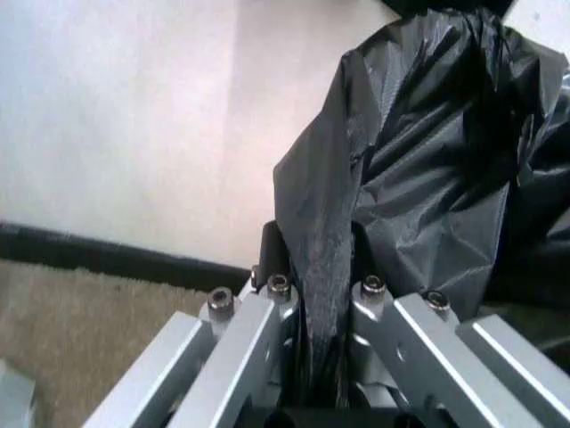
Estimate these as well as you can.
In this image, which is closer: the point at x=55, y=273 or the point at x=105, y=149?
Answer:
the point at x=105, y=149
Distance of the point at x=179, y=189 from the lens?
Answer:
15.9 in
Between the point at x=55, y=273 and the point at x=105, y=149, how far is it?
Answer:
7.4 in
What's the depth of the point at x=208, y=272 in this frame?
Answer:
19.0 in
